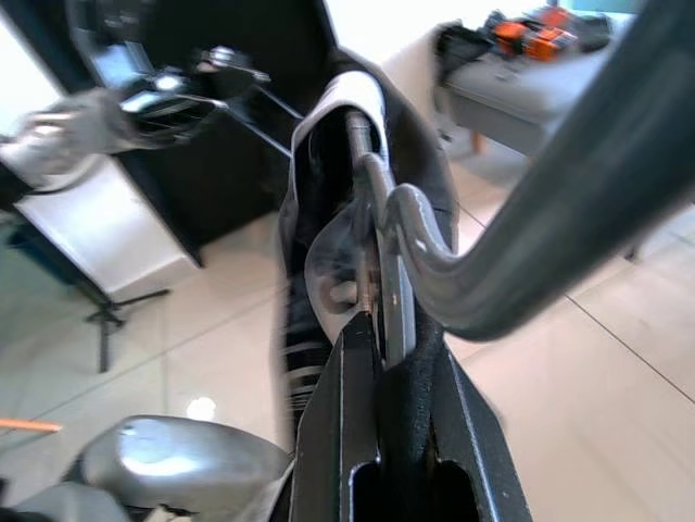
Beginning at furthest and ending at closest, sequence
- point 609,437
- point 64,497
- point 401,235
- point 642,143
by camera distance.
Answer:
point 609,437, point 64,497, point 401,235, point 642,143

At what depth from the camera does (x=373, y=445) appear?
0.07m

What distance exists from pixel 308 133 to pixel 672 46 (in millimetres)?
109

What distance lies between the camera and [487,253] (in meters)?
0.06

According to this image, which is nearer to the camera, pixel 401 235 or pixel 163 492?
pixel 401 235

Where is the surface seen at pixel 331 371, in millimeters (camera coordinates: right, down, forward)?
(-3, 21, 78)

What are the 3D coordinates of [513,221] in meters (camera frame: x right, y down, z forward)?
(0.022, -0.005, 0.058)

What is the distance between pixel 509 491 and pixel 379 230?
0.05 meters

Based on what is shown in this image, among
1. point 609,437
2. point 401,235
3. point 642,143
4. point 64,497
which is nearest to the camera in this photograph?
point 642,143

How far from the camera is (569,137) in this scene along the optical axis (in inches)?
2.14

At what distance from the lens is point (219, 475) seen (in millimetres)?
400

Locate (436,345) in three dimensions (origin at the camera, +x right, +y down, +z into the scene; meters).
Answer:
(0.016, 0.016, 0.077)

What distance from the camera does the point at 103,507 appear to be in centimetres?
34.0

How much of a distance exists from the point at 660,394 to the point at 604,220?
103.6 centimetres

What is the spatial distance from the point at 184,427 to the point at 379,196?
40.5 centimetres

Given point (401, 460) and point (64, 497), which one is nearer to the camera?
point (401, 460)

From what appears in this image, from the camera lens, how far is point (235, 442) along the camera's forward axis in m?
0.43

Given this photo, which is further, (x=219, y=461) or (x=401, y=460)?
(x=219, y=461)

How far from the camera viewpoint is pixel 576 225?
54mm

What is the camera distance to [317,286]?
0.13m

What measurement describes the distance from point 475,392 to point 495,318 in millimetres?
18

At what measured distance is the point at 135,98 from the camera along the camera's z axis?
1.293 feet
